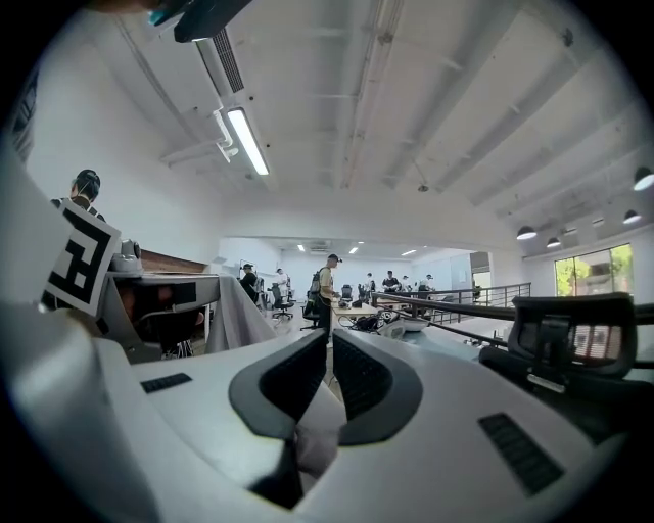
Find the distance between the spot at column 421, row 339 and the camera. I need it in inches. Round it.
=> 35 inches
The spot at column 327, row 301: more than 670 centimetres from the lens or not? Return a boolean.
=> False
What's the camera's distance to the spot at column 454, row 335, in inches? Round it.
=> 33 inches
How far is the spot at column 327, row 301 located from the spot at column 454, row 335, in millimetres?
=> 2280 millimetres
